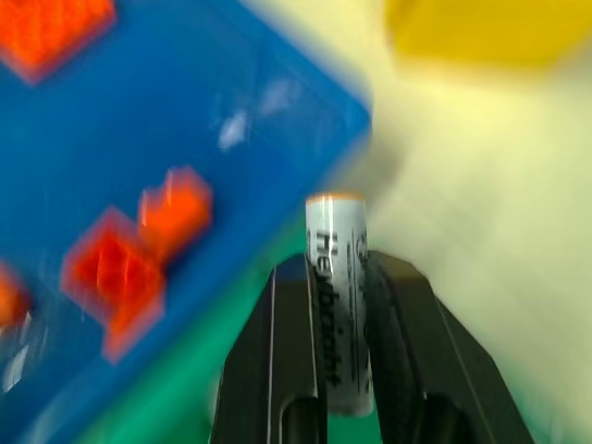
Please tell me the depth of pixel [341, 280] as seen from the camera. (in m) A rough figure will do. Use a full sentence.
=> Pixel [341, 280] has a depth from the camera of 0.09 m.
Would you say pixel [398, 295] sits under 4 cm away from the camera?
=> no
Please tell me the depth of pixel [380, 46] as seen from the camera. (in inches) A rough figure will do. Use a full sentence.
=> The depth of pixel [380, 46] is 11 in.
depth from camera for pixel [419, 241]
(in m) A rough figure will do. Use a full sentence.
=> The camera sees pixel [419, 241] at a depth of 0.23 m.
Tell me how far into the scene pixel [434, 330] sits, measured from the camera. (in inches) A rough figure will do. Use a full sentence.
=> In this image, the depth of pixel [434, 330] is roughly 3 in.
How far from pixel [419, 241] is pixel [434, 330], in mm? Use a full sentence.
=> The real-world distance between pixel [434, 330] and pixel [419, 241] is approximately 171 mm.
